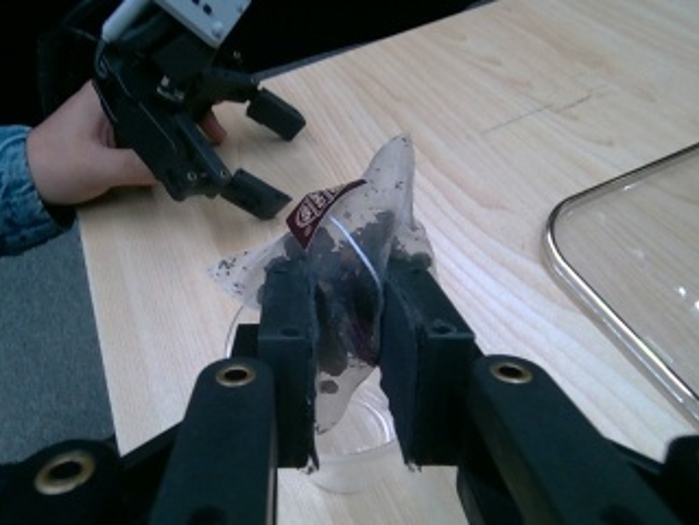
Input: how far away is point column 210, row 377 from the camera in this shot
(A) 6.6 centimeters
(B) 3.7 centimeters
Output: (A)
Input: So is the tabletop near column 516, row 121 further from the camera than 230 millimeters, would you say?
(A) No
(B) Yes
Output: (B)
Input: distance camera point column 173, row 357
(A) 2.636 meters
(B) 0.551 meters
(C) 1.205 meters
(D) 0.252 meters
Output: (D)
